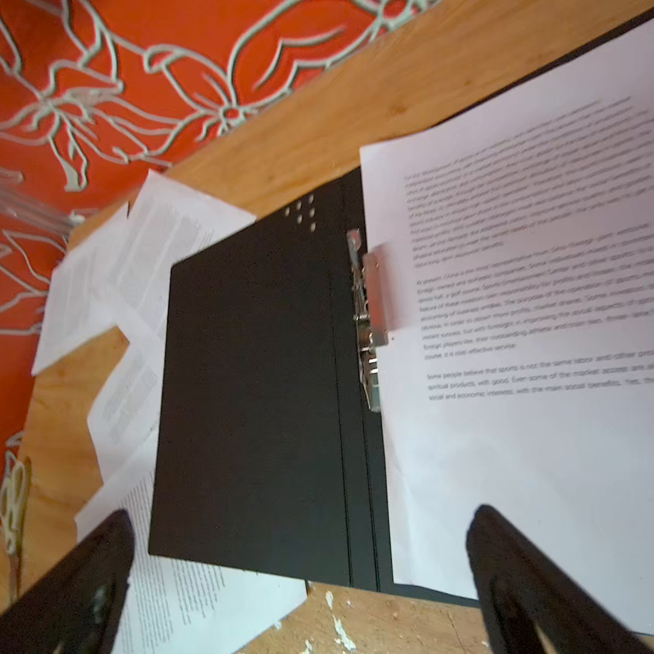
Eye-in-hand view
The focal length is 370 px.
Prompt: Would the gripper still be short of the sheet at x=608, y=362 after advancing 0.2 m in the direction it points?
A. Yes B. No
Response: B.

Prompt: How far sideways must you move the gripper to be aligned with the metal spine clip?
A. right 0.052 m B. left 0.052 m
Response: A.

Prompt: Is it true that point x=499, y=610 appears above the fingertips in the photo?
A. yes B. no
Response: B.

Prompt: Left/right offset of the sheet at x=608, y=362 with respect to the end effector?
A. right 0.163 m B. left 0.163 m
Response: A.

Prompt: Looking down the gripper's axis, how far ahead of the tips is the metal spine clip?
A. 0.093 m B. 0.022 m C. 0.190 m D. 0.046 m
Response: C.

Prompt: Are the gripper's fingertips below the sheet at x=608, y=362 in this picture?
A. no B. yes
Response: B.

